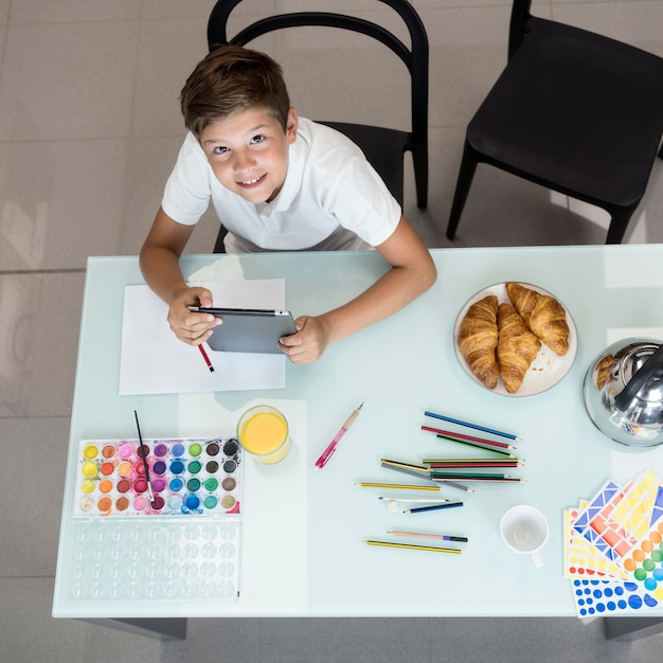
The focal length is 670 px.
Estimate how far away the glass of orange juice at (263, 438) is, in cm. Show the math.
Edge pixels: (263, 405), (263, 464)
Actual size across the line of sight ≈ 9.5 cm
Size in the image = 464 − 405 = 59 px
Distance = focal length × actual size ÷ size in the image = 670 × 9.5 ÷ 59 = 107.9 cm
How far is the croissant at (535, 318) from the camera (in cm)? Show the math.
Edge pixels: (506, 283), (568, 343)
Actual size across the line of sight ≈ 14.3 cm
Size in the image = √((568 − 506)² + (343 − 283)²) = 86 px
Distance = focal length × actual size ÷ size in the image = 670 × 14.3 ÷ 86 = 111.4 cm
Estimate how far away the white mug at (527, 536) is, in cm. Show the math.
Edge pixels: (536, 508), (536, 567)
Actual size across the line of sight ≈ 9.2 cm
Size in the image = 567 − 508 = 59 px
Distance = focal length × actual size ÷ size in the image = 670 × 9.2 ÷ 59 = 104.5 cm
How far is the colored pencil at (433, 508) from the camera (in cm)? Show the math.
Edge pixels: (403, 512), (463, 503)
Actual size across the line of sight ≈ 9.5 cm
Size in the image = √((463 − 403)² + (512 − 503)²) = 61 px
Distance = focal length × actual size ÷ size in the image = 670 × 9.5 ÷ 61 = 104.3 cm
